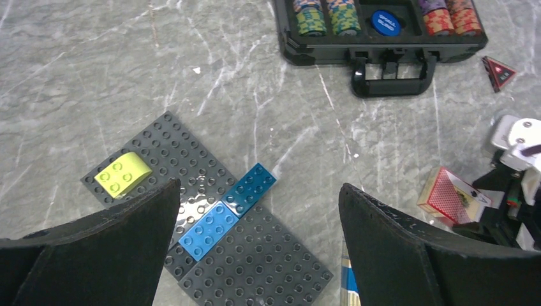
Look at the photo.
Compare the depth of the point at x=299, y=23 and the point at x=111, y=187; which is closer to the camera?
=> point at x=111, y=187
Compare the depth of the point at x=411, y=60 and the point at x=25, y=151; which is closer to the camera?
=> point at x=25, y=151
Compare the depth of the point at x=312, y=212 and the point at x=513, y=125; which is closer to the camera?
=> point at x=513, y=125
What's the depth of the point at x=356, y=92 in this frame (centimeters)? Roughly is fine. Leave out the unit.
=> 41
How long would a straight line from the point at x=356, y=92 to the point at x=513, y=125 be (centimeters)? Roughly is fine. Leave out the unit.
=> 20
